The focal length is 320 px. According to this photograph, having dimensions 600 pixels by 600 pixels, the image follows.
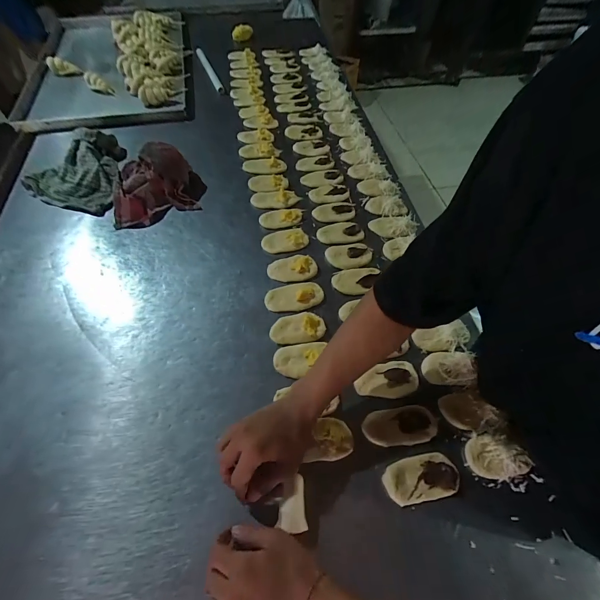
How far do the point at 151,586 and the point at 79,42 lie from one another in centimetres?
155.5

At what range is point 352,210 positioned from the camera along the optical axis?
2.260 feet

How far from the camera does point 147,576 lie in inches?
14.44

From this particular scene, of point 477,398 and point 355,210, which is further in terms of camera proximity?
point 355,210

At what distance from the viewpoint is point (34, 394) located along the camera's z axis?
473mm

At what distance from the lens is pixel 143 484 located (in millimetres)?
422

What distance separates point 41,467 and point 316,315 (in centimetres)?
44.4

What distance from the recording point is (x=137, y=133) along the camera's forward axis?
814mm

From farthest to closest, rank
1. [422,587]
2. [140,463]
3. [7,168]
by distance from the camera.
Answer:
[7,168]
[140,463]
[422,587]

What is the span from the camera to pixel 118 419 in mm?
466

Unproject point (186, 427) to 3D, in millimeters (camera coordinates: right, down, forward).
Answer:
(-167, 187, 463)

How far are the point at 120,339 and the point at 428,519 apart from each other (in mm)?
533

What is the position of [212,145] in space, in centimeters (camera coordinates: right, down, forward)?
(-22.1, -39.1, 79.9)

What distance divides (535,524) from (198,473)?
1.447ft

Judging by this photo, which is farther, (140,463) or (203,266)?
(203,266)

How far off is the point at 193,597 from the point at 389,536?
0.236 meters

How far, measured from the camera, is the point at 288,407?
39.4 cm

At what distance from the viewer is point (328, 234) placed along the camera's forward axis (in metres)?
0.647

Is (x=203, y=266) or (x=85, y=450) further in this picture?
(x=203, y=266)

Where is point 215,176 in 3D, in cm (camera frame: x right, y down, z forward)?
(-19.8, -29.1, 74.3)

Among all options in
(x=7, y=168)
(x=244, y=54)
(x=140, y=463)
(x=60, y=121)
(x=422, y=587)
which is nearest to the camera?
(x=422, y=587)

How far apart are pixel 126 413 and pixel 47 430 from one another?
10.5cm

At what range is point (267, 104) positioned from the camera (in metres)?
0.899
